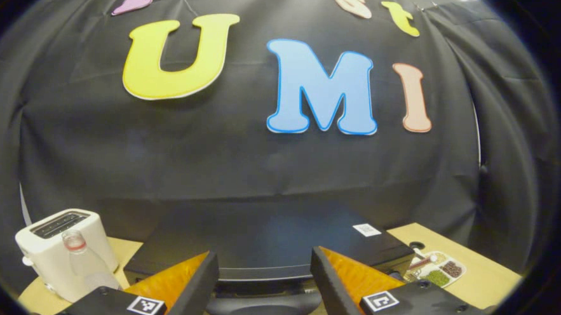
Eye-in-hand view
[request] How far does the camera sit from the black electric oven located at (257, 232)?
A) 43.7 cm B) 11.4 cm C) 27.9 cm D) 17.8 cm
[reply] C
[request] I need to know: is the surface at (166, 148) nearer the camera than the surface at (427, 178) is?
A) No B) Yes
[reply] B
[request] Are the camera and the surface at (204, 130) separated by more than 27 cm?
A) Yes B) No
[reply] A
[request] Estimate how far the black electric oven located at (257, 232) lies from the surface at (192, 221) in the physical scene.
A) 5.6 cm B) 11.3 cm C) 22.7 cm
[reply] B
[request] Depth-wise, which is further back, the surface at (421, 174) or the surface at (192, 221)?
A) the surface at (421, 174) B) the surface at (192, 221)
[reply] A
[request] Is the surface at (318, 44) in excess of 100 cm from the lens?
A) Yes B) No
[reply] B
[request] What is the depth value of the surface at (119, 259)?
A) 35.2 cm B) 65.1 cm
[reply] A
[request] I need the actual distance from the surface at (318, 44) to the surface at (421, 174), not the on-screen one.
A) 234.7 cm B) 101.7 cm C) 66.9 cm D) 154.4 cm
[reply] C
